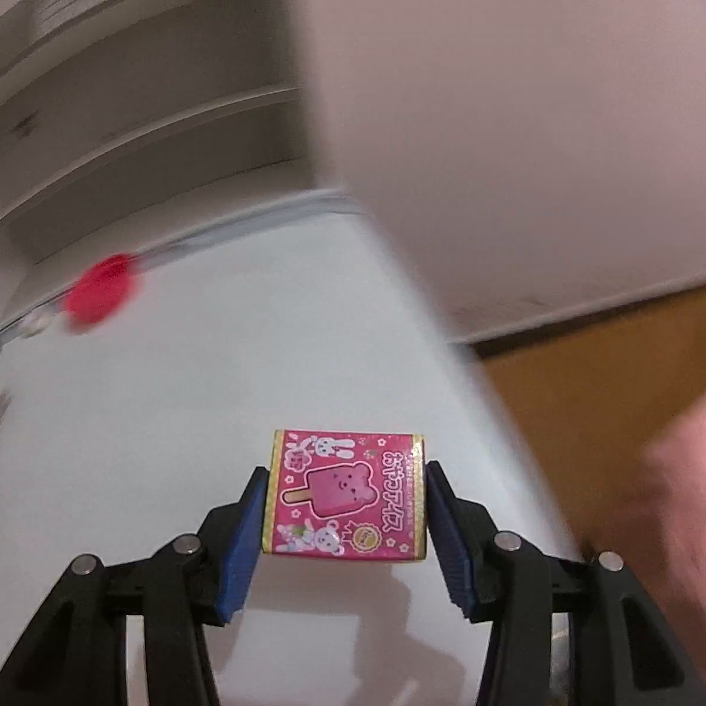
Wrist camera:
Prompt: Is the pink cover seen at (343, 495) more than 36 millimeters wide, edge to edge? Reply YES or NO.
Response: YES.

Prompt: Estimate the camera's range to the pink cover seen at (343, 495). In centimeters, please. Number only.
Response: 11.3

